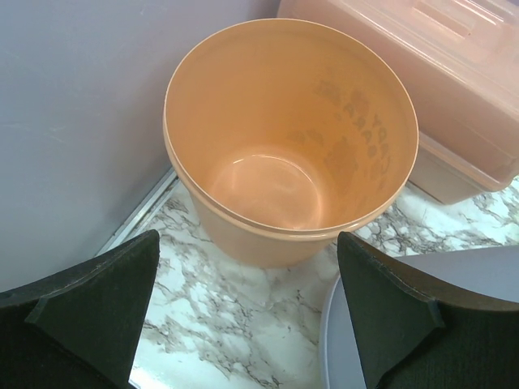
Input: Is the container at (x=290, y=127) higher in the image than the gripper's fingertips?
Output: yes
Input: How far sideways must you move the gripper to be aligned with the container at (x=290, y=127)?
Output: right by 5.0cm
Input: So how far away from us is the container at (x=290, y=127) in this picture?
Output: 47.8cm
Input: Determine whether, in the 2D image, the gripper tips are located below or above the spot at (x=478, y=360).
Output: above
